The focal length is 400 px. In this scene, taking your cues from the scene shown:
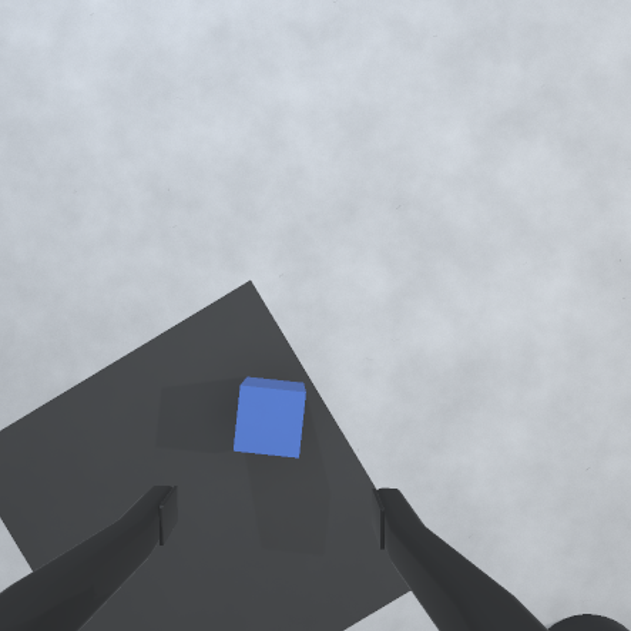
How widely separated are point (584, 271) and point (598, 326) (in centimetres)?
4.2

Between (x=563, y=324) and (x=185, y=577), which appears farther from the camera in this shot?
(x=563, y=324)

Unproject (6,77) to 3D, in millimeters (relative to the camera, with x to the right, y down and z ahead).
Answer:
(-229, -176, 288)

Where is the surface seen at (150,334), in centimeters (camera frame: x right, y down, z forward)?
(-12.3, 1.4, 29.1)

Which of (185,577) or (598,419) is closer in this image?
(185,577)

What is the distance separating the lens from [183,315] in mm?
293

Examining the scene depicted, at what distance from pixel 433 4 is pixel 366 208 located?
0.517 ft

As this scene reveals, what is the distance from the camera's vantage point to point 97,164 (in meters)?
0.291

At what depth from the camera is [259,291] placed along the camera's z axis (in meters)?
0.297

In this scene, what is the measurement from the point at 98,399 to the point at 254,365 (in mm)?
118

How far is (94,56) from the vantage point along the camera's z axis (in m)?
0.293

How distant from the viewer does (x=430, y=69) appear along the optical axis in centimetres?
31.0

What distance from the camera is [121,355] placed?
289 mm

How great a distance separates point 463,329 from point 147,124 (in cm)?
27.8

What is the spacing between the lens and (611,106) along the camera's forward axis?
1.043 feet

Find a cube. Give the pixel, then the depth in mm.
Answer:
(269,418), 254 mm

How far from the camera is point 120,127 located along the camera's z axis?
0.962 ft
